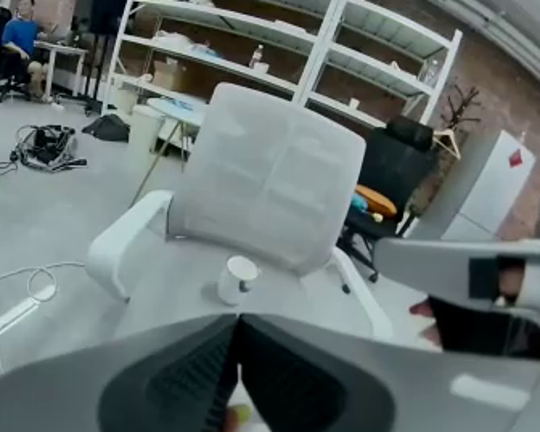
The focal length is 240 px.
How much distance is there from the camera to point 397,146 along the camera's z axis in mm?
1655

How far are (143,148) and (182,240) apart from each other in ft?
5.671

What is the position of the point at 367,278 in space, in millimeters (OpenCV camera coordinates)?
(680, 440, 1663)

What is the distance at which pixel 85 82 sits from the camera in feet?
7.817

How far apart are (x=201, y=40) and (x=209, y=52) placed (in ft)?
2.101

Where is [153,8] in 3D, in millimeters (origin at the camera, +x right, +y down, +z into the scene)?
(-1190, -2232, 1871)

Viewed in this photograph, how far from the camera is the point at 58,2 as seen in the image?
6.895ft

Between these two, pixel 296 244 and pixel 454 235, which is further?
pixel 454 235

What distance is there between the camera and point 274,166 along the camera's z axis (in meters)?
0.612

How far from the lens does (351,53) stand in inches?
62.91

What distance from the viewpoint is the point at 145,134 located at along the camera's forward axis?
190.5 cm

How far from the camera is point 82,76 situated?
2.483 meters

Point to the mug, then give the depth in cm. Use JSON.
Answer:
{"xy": [238, 280], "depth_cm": 48.6}

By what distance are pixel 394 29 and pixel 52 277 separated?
2779mm

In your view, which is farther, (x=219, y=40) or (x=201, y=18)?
(x=219, y=40)

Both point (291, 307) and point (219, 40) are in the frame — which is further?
point (219, 40)

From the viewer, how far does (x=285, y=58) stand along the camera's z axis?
2.195 metres

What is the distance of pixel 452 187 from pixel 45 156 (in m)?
3.412
